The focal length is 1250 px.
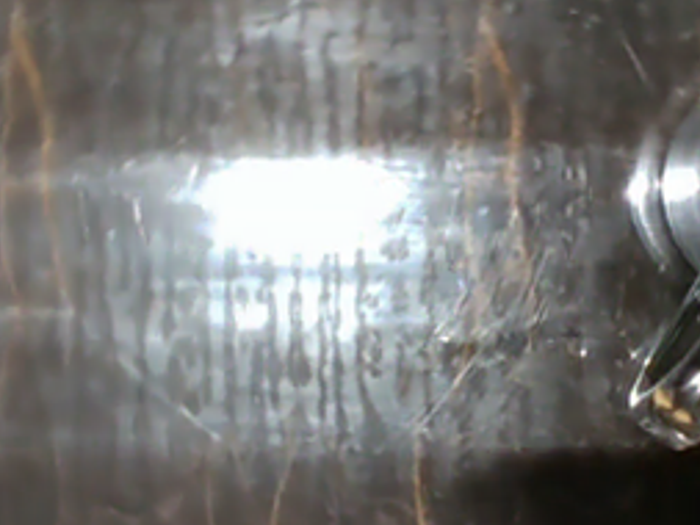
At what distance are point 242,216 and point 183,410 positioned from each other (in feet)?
0.212

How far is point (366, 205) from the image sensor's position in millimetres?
395

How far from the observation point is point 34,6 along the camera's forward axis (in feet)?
1.328

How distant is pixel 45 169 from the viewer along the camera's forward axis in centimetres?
40.5

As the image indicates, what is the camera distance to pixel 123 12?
0.402 metres

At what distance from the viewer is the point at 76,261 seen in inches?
15.92

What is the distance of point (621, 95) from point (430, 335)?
3.75 inches

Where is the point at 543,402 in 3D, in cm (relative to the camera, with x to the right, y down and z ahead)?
(6.1, 4.4, 39.0)

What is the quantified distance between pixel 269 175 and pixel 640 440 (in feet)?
0.471

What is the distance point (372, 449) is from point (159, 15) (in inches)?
5.97

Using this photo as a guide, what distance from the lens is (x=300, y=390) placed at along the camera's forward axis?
1.306 feet

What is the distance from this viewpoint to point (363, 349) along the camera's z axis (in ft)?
1.298

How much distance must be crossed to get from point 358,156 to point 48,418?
0.130m

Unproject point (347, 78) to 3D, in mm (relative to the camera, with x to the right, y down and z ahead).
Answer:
(-1, -57, 395)

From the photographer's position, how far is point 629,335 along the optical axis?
15.25 inches

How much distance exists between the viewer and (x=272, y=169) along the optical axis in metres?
0.398

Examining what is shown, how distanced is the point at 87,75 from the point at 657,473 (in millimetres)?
219

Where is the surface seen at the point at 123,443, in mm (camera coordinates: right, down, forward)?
(-73, 58, 404)
